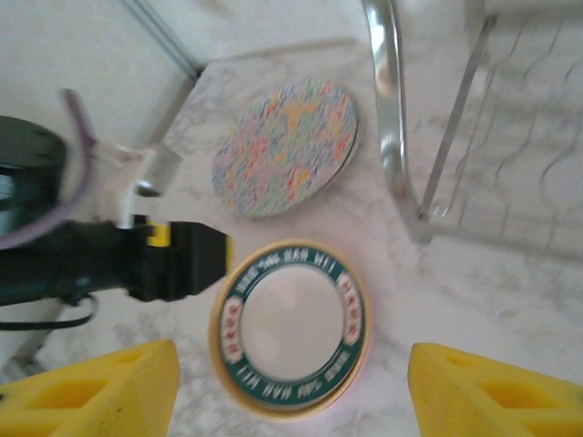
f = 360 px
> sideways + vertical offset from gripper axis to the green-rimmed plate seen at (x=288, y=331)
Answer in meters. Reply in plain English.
To center the green-rimmed plate seen at (x=288, y=331) on the tool axis, the gripper moves 0.007m to the left and 0.226m down.
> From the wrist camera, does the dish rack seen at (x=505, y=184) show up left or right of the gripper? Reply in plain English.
For alignment with the dish rack seen at (x=505, y=184), the direction of travel is right.
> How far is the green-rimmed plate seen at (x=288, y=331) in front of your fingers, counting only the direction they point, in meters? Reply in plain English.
Only counting the approach direction, the green-rimmed plate seen at (x=288, y=331) is forward of the fingertip plane by 0.264m.
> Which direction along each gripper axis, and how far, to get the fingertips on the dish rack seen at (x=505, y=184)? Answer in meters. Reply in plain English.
The fingertips will meet the dish rack seen at (x=505, y=184) after a gripper-frame move of 0.230m to the right, 0.053m down and 0.303m forward.
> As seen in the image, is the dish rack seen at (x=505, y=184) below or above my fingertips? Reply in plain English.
The dish rack seen at (x=505, y=184) appears above the fingertips in the image.
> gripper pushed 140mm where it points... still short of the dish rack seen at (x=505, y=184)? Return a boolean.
True
